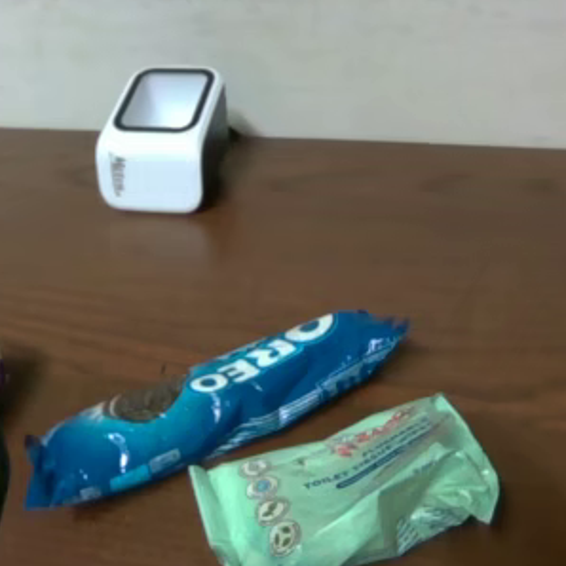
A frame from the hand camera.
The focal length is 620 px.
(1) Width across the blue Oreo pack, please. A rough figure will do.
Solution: About 42mm
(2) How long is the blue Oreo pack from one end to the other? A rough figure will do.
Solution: About 187mm
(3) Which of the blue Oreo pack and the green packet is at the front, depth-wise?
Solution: The green packet
